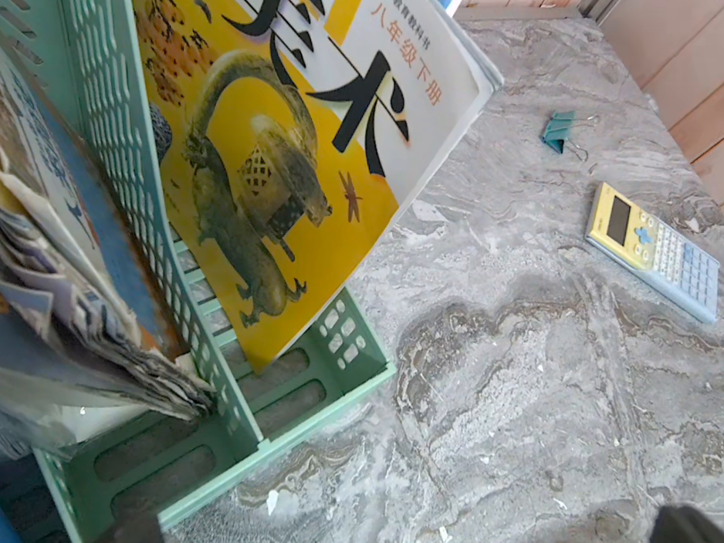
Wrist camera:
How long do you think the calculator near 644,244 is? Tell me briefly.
16.1 centimeters, roughly.
